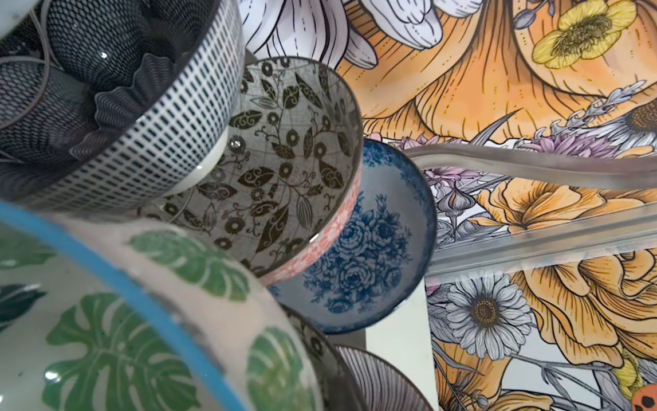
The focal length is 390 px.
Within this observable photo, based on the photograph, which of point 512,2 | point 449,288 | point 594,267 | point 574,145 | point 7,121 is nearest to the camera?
point 7,121

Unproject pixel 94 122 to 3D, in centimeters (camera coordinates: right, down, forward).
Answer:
(-10.5, -3.5, 16.6)

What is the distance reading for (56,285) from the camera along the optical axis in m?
0.106

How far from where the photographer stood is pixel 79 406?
12.1 centimetres

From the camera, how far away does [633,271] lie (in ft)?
1.713

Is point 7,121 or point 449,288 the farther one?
point 449,288

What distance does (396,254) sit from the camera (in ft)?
0.816

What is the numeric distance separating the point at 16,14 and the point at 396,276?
19.9 centimetres

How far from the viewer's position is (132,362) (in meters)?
0.123

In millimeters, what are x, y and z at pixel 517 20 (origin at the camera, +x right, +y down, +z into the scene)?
(137, -126, 276)

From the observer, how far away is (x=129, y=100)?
17.2 centimetres

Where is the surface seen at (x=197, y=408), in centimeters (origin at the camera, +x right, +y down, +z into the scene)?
(-4.1, 5.8, 12.2)

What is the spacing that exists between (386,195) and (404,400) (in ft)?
0.388

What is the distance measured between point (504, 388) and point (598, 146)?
332mm

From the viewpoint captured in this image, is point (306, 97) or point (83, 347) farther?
point (306, 97)

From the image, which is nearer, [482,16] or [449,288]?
[482,16]

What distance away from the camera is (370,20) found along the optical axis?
0.276 meters

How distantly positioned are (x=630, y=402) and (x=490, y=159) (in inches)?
16.48

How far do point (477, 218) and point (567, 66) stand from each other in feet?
0.880

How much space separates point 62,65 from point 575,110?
39.9cm

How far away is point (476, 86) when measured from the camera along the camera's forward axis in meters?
0.332

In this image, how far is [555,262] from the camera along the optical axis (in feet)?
1.883

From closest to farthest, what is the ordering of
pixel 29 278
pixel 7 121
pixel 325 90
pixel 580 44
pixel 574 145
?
pixel 29 278 → pixel 7 121 → pixel 325 90 → pixel 580 44 → pixel 574 145
